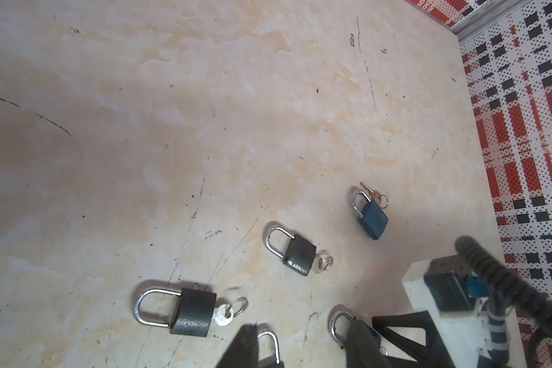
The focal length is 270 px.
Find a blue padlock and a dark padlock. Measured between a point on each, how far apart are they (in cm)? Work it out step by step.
Blue padlock: at (372, 217), depth ≈ 34.8 cm
Dark padlock: at (300, 252), depth ≈ 27.9 cm
Gap across the image ≈ 9.6 cm
Depth gap = 34.8 - 27.9 = 6.9 cm
Straight-line distance = √(gap across the image² + depth gap²) = √(9.6² + 6.9²) = 11.8 cm
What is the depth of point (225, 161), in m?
0.268
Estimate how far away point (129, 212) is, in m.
0.216
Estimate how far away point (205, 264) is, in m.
0.239
